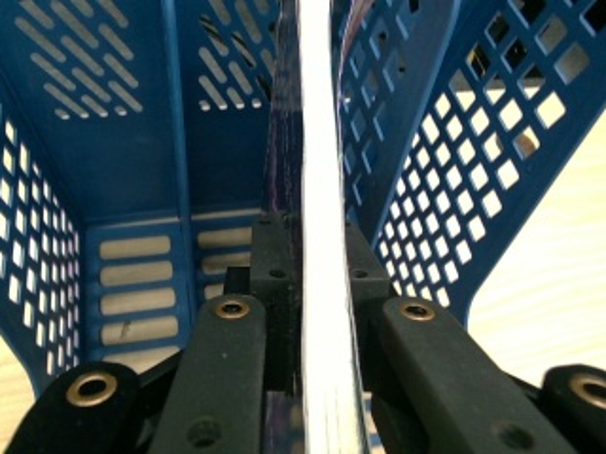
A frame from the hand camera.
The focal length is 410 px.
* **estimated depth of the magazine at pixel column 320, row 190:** 0.078 m.
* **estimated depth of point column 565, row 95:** 0.188 m.
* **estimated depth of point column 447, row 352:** 0.066 m.
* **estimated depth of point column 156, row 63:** 0.214 m.
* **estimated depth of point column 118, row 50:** 0.201 m.
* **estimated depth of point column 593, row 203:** 0.476 m.
